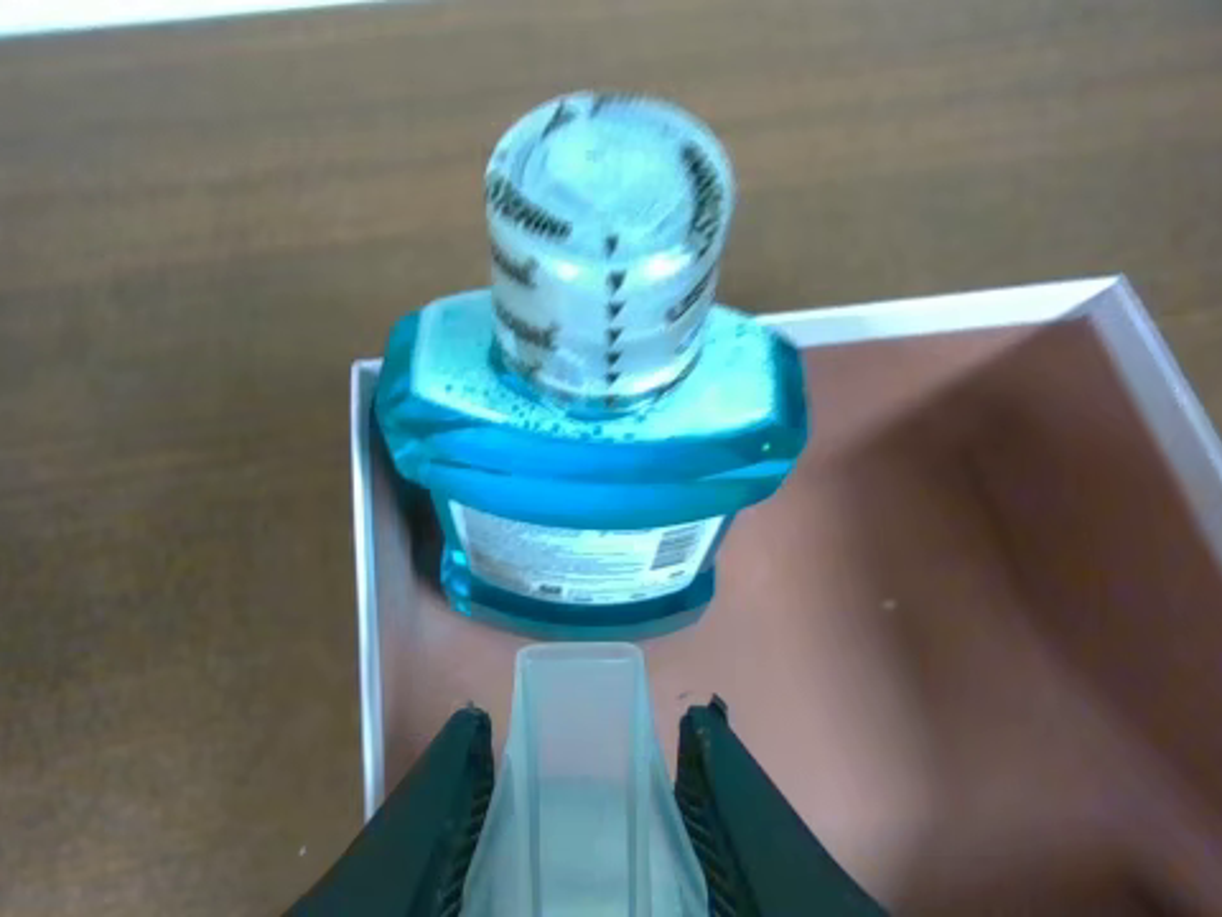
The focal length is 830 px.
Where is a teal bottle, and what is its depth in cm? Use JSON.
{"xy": [589, 411], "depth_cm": 13.2}
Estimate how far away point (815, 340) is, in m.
0.207
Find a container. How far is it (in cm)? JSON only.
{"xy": [1027, 666], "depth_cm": 25.4}
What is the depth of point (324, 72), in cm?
37.2
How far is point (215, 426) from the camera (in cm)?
28.5
